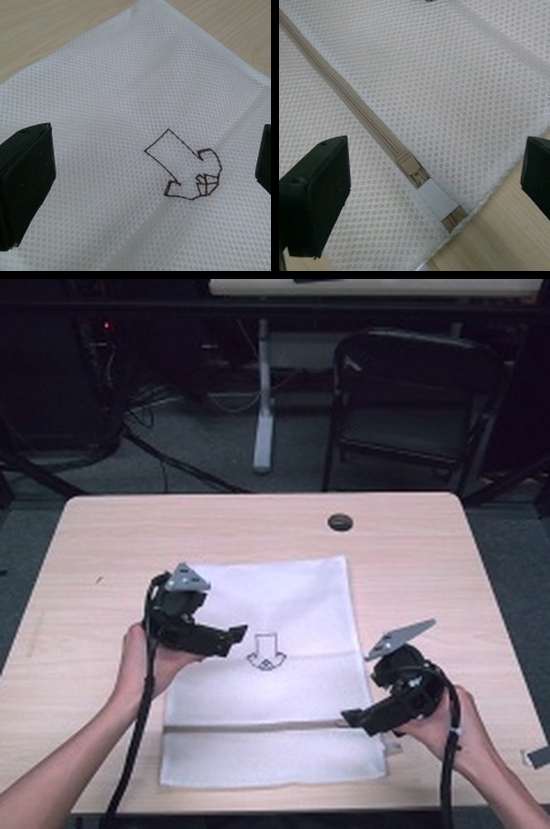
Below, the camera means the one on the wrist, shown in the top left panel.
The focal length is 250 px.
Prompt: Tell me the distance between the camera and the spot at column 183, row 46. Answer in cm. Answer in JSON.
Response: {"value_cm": 29.5}

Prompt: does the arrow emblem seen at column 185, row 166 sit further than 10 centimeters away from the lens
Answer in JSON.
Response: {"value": true}

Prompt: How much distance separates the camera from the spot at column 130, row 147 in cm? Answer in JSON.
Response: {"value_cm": 22.2}

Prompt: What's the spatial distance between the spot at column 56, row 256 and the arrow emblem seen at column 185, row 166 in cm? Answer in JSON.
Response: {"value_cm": 12.4}

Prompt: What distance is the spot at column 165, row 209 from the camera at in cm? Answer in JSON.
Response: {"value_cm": 19.5}

